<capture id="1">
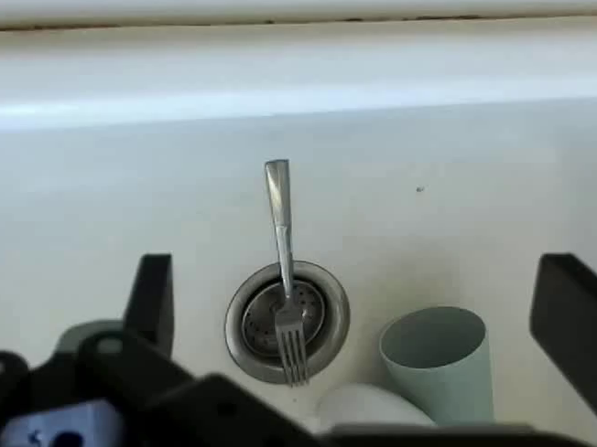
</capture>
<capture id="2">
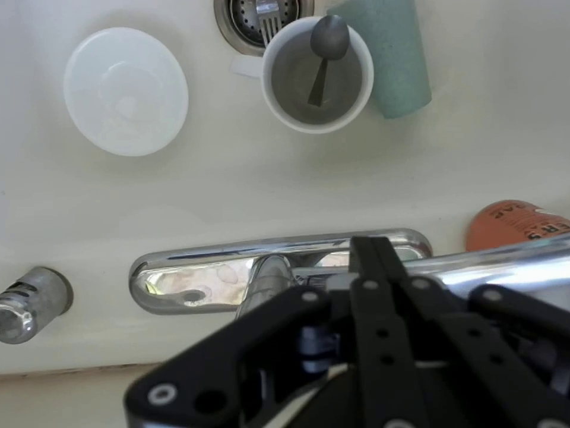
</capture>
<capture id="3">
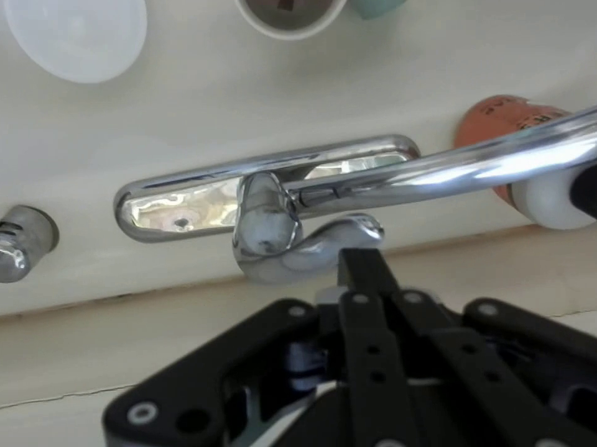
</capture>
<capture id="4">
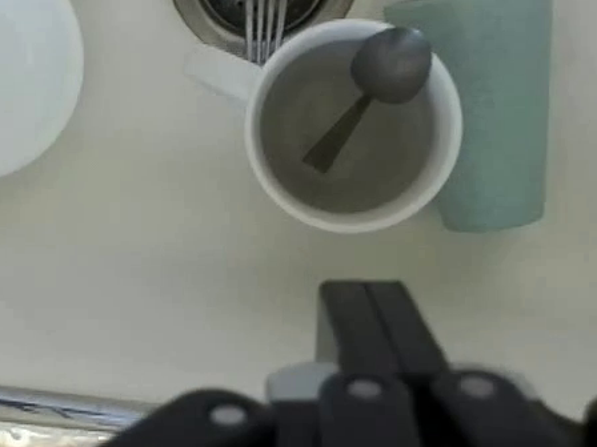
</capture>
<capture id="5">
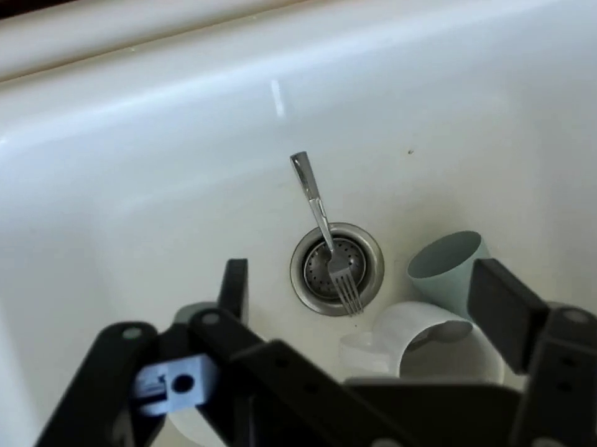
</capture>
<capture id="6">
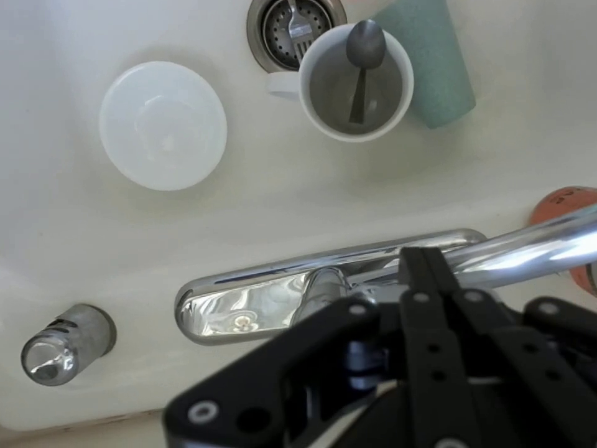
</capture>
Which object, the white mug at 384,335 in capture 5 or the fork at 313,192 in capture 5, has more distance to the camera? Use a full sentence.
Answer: Comparing the fork at 313,192 in capture 5 and the white mug at 384,335 in capture 5, the more distant object is the fork.
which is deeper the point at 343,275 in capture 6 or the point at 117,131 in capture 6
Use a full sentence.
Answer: Depth comparison of the point at 343,275 in capture 6 and the point at 117,131 in capture 6: the farther is the point at 117,131 in capture 6.
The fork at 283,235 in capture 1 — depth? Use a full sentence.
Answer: The fork at 283,235 in capture 1 sits 57.1 cm from the camera.
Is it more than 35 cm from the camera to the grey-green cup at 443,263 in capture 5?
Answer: yes
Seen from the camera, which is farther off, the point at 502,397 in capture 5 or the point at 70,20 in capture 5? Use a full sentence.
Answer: Comparing how far the point at 502,397 in capture 5 and the point at 70,20 in capture 5 are from the camera, the farther is the point at 70,20 in capture 5.
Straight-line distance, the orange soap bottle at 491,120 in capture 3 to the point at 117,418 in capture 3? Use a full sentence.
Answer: The 3D distance between the orange soap bottle at 491,120 in capture 3 and the point at 117,418 in capture 3 comes to 31.7 cm.
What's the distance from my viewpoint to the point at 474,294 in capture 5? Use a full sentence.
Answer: The camera is separated from the point at 474,294 in capture 5 by 16.4 cm.
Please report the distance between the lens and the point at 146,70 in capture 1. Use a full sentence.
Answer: As far as I can tell, the point at 146,70 in capture 1 is 31.6 cm from the camera.
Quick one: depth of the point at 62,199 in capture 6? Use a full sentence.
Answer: The point at 62,199 in capture 6 has a depth from the camera of 48.1 cm.
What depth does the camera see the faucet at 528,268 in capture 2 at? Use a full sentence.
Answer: The camera is separated from the faucet at 528,268 in capture 2 by 22.3 cm.
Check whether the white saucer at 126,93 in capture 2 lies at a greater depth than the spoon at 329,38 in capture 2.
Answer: yes
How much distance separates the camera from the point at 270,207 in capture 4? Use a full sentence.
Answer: Relative to the camera, the point at 270,207 in capture 4 sits at a depth of 58.6 cm.
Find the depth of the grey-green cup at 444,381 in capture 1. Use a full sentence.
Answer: Seen from the camera, the grey-green cup at 444,381 in capture 1 lies at a depth of 55.0 cm.
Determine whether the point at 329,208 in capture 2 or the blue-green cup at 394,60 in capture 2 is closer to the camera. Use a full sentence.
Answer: Between the point at 329,208 in capture 2 and the blue-green cup at 394,60 in capture 2, the one that comes first in depth is the point at 329,208 in capture 2.
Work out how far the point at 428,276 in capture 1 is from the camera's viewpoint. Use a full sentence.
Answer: The range from the camera to the point at 428,276 in capture 1 is 62.1 cm.
